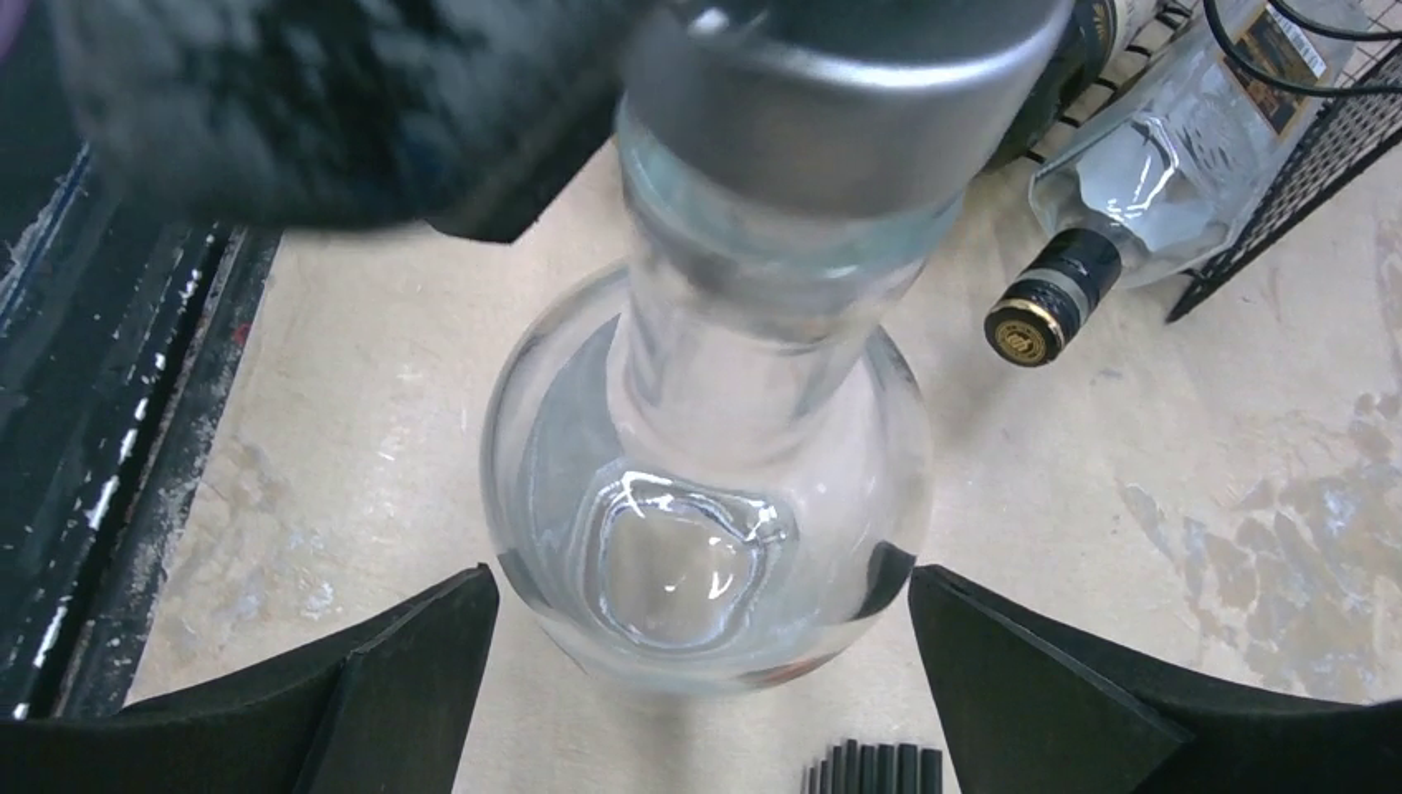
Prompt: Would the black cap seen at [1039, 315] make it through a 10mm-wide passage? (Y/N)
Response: N.

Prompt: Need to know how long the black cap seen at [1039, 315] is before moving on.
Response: 59mm.

